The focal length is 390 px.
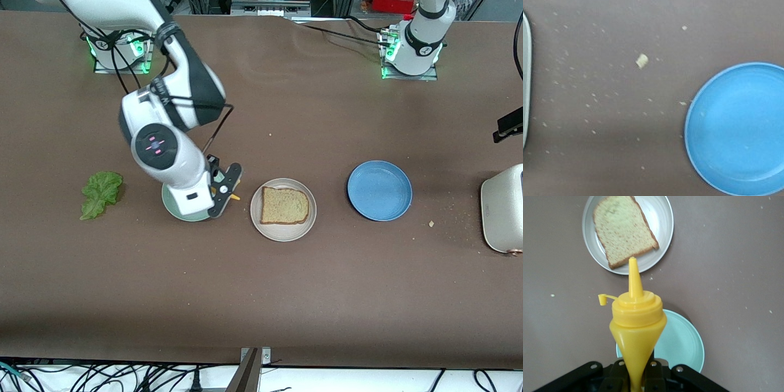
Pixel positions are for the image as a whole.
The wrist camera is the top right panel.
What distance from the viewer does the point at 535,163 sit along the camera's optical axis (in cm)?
57.8

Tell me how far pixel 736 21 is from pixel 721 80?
8.5cm

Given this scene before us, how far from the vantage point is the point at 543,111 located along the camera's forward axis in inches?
22.33

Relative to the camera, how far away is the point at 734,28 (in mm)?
555

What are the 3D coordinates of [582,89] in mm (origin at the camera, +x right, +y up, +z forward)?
(-100, 12, 564)

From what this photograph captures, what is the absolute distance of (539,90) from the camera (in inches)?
22.17

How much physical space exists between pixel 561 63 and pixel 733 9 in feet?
0.832

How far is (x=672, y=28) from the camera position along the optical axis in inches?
21.82

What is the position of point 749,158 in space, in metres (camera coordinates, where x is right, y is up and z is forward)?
(0.145, -0.090, 0.577)

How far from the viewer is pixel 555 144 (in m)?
0.575

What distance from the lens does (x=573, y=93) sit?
564 millimetres

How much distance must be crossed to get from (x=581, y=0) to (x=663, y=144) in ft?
0.761

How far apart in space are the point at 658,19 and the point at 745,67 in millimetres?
138

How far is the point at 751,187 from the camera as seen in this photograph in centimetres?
57.4
